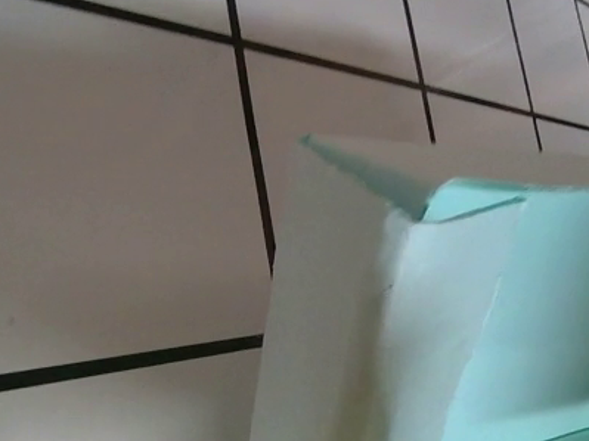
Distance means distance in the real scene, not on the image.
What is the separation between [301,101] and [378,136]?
4.0 cm

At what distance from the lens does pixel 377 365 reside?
0.088 meters

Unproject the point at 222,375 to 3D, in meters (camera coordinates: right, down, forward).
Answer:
(-0.021, 0.045, 0.166)

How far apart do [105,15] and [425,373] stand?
13.8 centimetres

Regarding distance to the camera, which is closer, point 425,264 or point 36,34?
point 425,264

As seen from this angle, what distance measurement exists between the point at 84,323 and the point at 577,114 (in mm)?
337

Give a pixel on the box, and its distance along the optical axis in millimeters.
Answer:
[349,362], 89 millimeters

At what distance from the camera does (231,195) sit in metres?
0.185

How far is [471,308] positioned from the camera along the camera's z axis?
3.90 inches

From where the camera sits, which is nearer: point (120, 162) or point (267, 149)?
point (120, 162)

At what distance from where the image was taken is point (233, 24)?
0.672 ft

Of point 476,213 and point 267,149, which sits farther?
point 267,149

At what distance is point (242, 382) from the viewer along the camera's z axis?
6.68 inches

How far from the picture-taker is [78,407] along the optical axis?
0.140 meters

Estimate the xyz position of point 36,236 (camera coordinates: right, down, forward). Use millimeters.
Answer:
(-63, 4, 145)

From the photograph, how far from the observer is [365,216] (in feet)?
0.284

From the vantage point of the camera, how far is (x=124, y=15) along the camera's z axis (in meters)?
0.179

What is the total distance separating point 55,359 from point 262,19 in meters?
0.136
